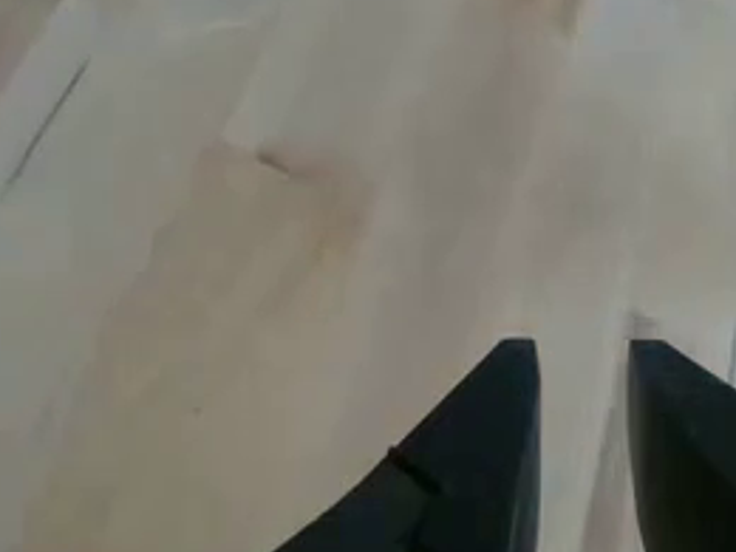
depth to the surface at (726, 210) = 30 cm
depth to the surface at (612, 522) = 25 cm
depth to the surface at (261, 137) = 24 cm
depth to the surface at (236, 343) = 22 cm
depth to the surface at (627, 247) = 28 cm
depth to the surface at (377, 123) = 25 cm
